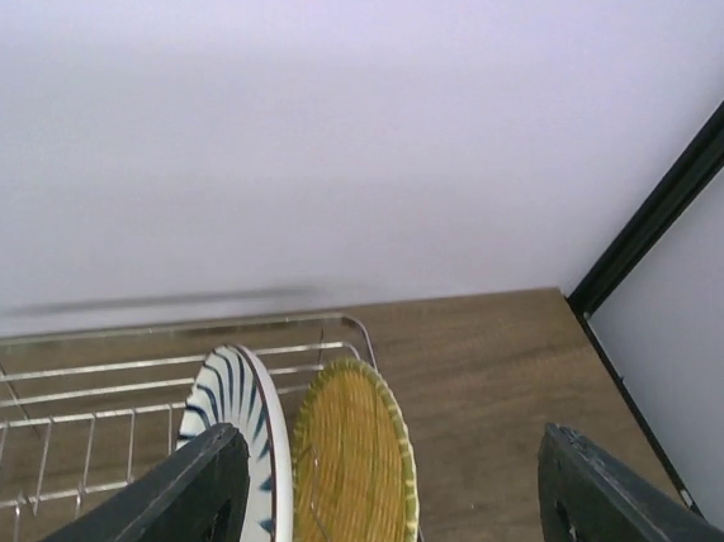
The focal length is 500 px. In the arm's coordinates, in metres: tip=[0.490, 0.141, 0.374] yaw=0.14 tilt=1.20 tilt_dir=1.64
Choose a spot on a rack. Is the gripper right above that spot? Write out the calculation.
Rack: pixel (81, 407)
Spot straight below the gripper: below the picture
Offset right in the picture ≈ -0.212 m
Offset up in the picture ≈ 0.169 m
Picture right, in the arm's axes = (cos(yaw), sin(yaw)) = (cos(0.14), sin(0.14)) = (0.990, 0.140)
Picture up, in the arm's axes = (-sin(yaw), cos(yaw)) = (-0.140, 0.990)
Move = offset right × picture right + offset up × picture up = -0.212 × (0.990, 0.140) + 0.169 × (-0.140, 0.990) = (-0.234, 0.138) m
Target = tip + move = (0.490, 0.141) + (-0.234, 0.138) = (0.256, 0.279) m
Distance to move = √((-0.234)² + 0.138²) = 0.272 m
Lined up (within 0.02 m)? 0.272 ≥ 0.02, so no
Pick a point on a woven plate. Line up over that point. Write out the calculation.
Woven plate: pixel (350, 423)
Spot straight below the gripper: below the picture
Offset right in the picture ≈ 0.016 m
Offset up in the picture ≈ 0.129 m
Picture right, in the arm's axes = (cos(yaw), sin(yaw)) = (cos(0.14), sin(0.14)) = (0.990, 0.140)
Picture up, in the arm's axes = (-sin(yaw), cos(yaw)) = (-0.140, 0.990)
Move = offset right × picture right + offset up × picture up = 0.016 × (0.990, 0.140) + 0.129 × (-0.140, 0.990) = (-0.002, 0.130) m
Target = tip + move = (0.490, 0.141) + (-0.002, 0.130) = (0.488, 0.271) m
Distance to move = √((-0.002)² + 0.130²) = 0.130 m
Lined up before the move (within 0.02 m)? 0.130 ≥ 0.02, so no
